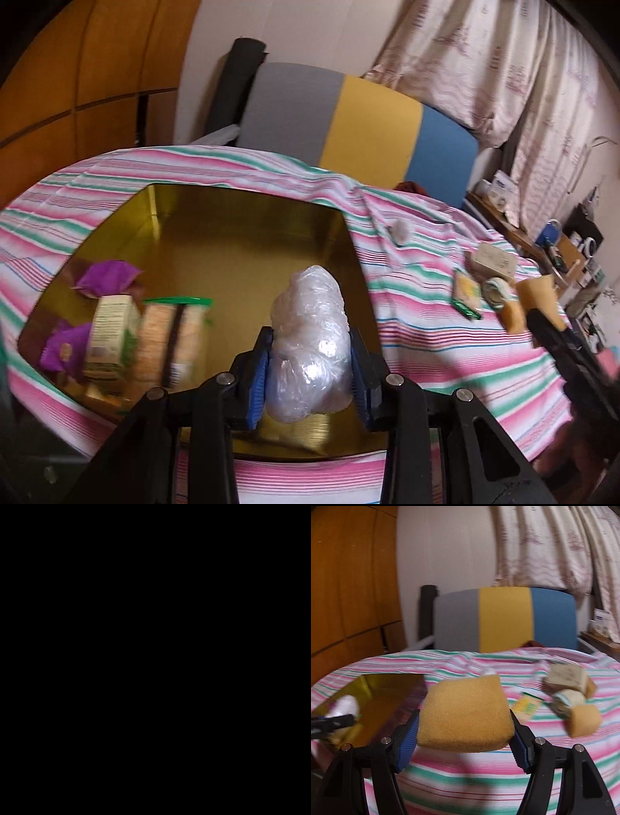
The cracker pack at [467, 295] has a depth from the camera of 29.5 centimeters.
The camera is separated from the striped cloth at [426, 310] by 27.5 centimeters.
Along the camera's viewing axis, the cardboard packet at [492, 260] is 36.0 centimeters out.
